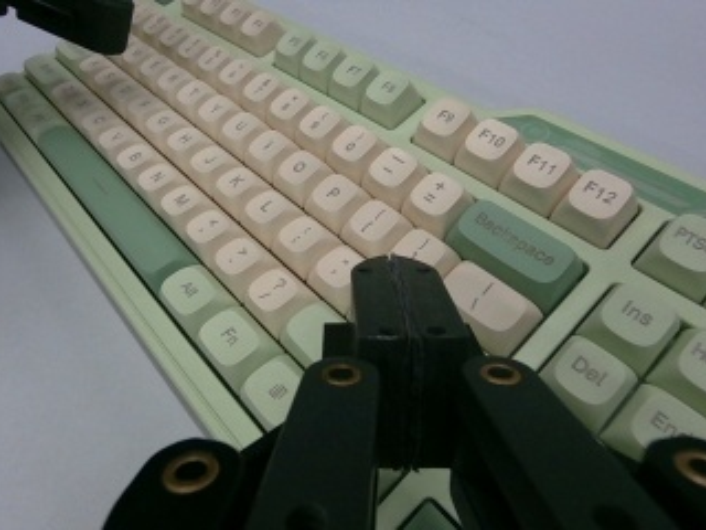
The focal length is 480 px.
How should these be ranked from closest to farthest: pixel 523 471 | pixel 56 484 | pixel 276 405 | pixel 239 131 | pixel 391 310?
pixel 523 471
pixel 391 310
pixel 276 405
pixel 56 484
pixel 239 131

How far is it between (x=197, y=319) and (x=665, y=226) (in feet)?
0.46

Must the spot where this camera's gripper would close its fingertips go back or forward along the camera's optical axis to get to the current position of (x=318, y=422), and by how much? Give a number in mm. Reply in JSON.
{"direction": "back", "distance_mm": 53}

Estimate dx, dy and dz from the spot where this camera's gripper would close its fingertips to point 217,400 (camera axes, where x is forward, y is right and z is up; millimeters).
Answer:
(19, -45, -31)

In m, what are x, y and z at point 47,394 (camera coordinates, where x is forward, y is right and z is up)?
(0.168, -0.108, -0.046)

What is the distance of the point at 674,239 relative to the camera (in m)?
0.12

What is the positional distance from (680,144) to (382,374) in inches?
7.28

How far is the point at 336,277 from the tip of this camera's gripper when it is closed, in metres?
0.03

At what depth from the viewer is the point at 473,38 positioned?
10.10 inches

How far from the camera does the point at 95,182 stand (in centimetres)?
18.8

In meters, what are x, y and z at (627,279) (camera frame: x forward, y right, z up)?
(0.130, 0.074, -0.004)

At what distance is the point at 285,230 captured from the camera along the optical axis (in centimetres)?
15.6

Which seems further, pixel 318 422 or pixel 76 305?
pixel 76 305

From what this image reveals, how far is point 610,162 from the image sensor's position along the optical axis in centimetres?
15.2

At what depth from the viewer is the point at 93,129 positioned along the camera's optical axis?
0.21 meters

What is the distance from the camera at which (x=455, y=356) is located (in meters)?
0.07

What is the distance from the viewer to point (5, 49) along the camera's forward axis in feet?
1.09

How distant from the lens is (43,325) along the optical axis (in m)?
0.19

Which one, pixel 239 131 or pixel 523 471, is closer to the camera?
pixel 523 471

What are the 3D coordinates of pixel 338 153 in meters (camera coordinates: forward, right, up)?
(0.169, -0.005, 0.039)

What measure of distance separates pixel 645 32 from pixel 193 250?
24.1 cm

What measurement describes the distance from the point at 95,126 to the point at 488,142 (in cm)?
16.7

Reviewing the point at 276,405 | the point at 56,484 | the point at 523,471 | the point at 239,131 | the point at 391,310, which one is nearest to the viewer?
the point at 523,471

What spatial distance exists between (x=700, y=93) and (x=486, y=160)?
0.13 m

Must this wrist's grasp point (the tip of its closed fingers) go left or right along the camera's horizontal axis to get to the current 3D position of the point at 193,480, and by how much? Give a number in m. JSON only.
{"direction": "left", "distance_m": 0.026}

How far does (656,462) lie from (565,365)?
0.07 meters

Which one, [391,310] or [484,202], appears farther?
[484,202]
